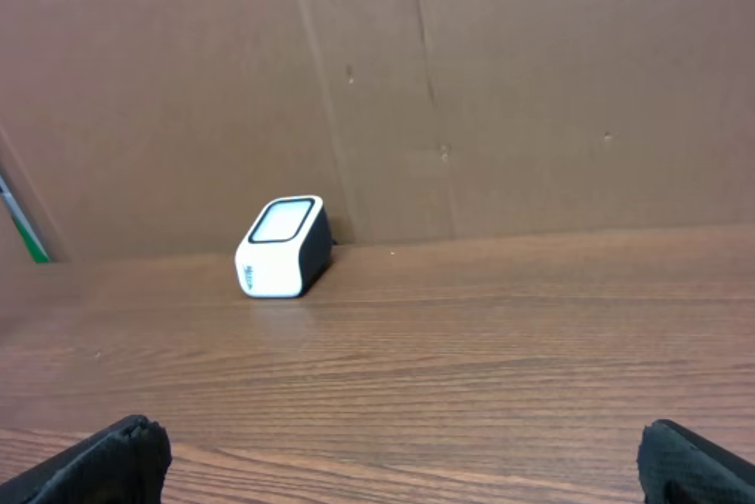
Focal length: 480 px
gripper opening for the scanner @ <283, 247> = 11.9cm.
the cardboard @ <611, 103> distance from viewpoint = 53.0cm.
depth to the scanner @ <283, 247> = 56.7cm.
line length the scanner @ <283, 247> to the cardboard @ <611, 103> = 40.6cm.
